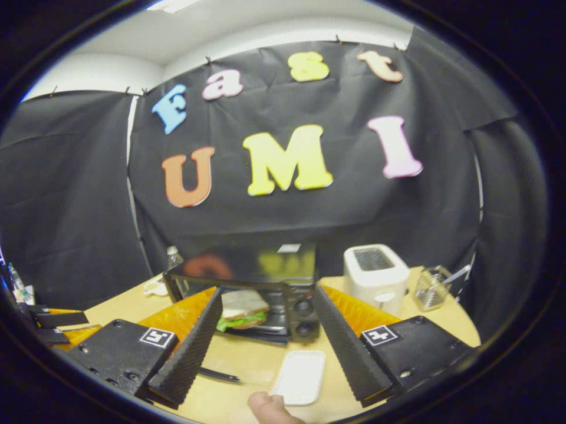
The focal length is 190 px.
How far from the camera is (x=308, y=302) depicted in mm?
289

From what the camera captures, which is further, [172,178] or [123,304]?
[172,178]

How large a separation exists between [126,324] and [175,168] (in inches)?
39.58

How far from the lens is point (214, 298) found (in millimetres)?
116

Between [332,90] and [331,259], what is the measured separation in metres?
0.858

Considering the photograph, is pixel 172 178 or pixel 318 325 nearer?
pixel 318 325

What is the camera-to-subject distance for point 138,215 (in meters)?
0.929

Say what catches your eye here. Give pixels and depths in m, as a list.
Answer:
- oven (279,267): 0.382 m

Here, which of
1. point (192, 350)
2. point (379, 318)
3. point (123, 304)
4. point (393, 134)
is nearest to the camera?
point (192, 350)

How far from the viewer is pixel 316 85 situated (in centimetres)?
69.0

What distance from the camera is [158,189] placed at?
897 millimetres

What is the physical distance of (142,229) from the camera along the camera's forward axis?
94.2 centimetres

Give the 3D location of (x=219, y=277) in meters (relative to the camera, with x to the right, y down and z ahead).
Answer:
(-0.125, 0.150, 0.347)

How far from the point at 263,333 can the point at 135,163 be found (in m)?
1.287

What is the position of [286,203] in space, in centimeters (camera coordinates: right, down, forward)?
(1.6, -4.0, 77.9)

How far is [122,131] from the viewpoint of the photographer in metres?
0.810

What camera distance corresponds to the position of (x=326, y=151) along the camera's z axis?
2.391 feet

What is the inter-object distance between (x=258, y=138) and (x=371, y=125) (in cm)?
50.1
